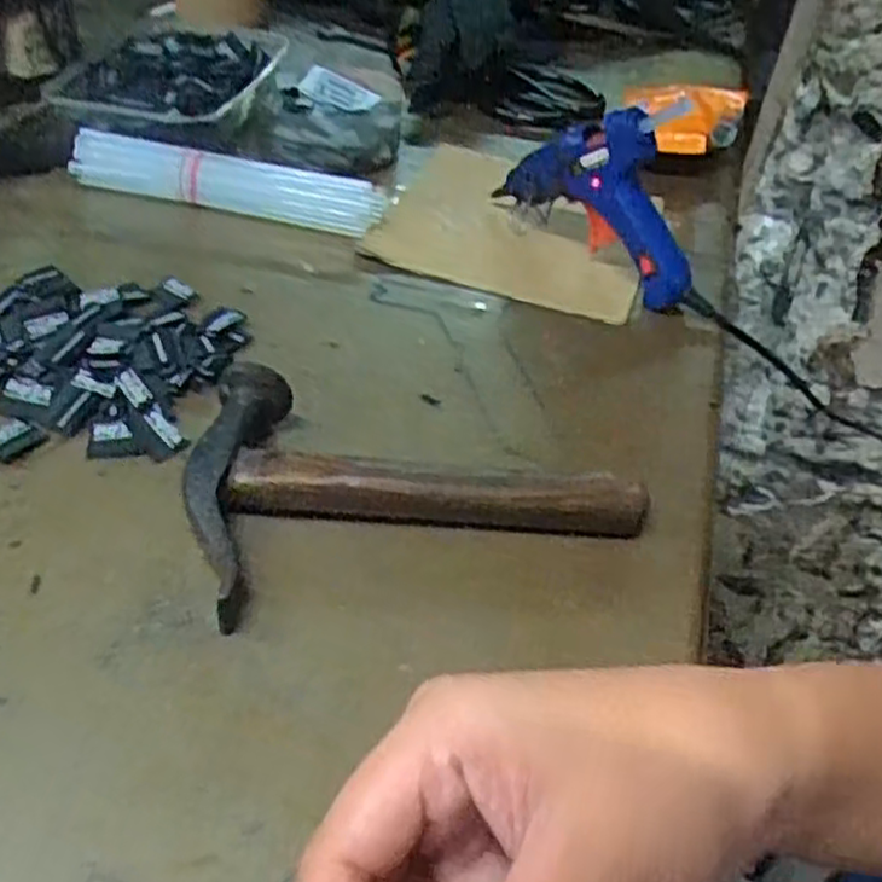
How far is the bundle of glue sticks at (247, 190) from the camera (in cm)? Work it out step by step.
Edges: (71, 153), (382, 213)
Physical span ≈ 19.3 cm
Span in pixels = √((382 - 71)² + (213 - 153)²) = 317 px
Focal length ≈ 920 px
Distance from the camera = focal length × physical span / span in pixels = 920 × 19.3 / 317 = 56.0 cm
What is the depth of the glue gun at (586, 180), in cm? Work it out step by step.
Edges: (517, 162), (692, 287)
Physical span ≈ 12.1 cm
Span in pixels = √((692 - 517)² + (287 - 162)²) = 215 px
Distance from the camera = focal length × physical span / span in pixels = 920 × 12.1 / 215 = 51.8 cm
